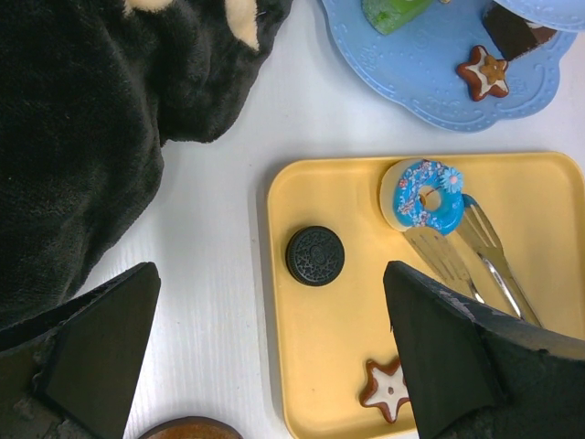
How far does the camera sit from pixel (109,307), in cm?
9.9 cm
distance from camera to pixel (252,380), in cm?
29.5 cm
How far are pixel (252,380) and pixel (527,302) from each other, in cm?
25.9 cm
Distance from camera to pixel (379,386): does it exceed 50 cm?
No
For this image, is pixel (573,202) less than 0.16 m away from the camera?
No
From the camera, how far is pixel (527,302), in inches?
14.4 in
